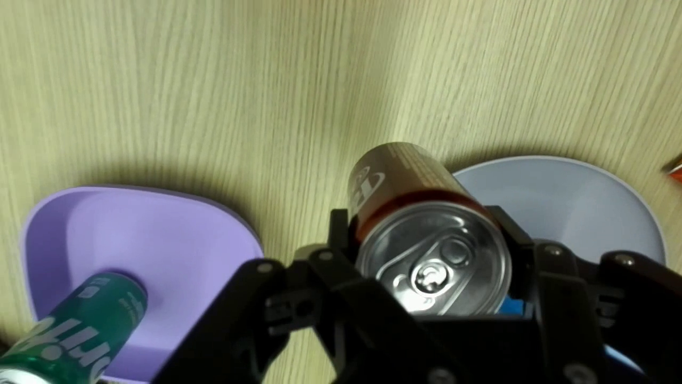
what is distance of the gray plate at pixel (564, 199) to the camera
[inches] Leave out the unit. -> 12.3
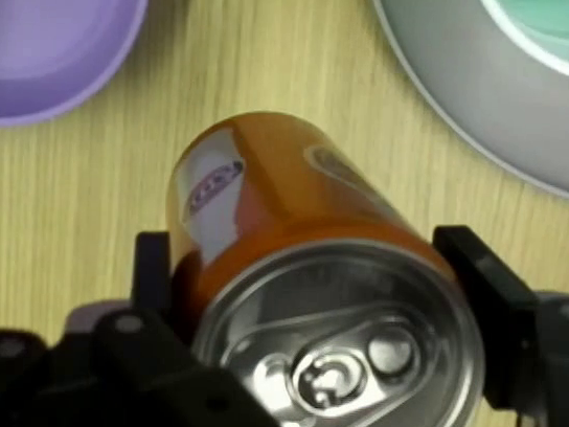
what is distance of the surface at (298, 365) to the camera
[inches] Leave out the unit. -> 5.6
